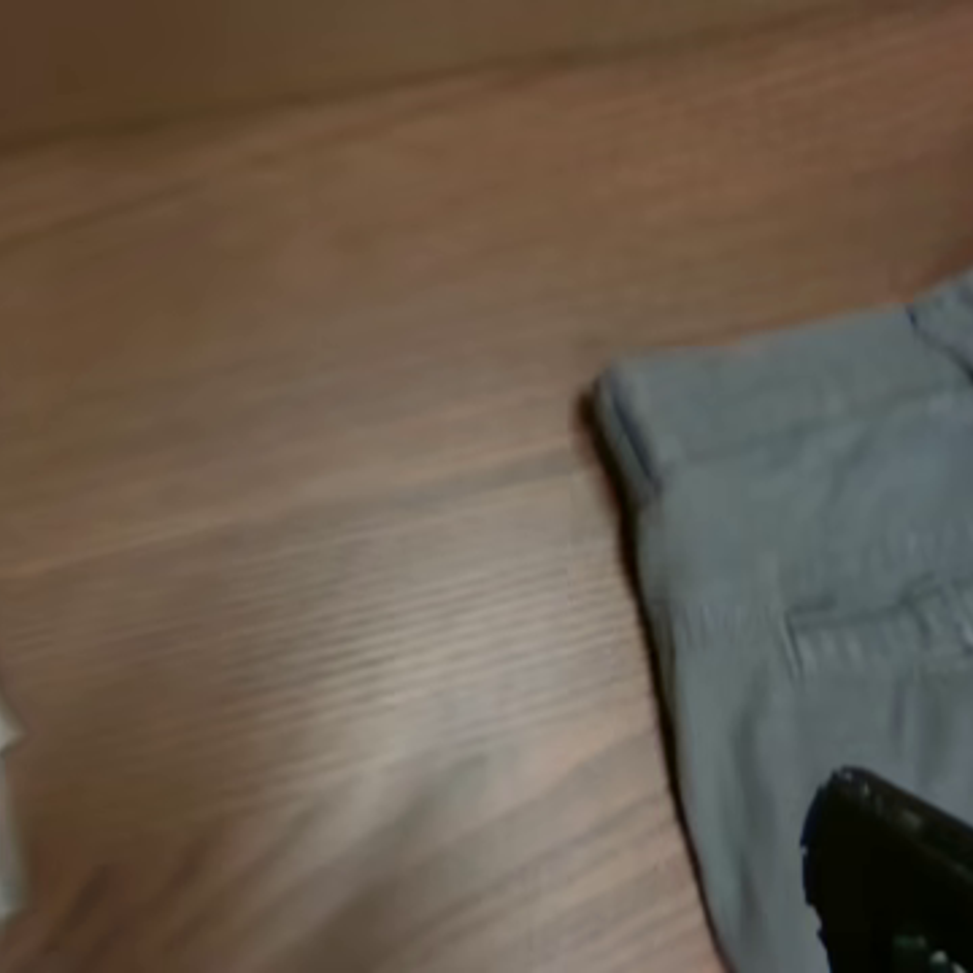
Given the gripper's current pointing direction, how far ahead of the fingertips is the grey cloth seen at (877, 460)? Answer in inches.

8.4

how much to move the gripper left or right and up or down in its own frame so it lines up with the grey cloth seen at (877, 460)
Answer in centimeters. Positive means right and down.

+17.2, +5.6

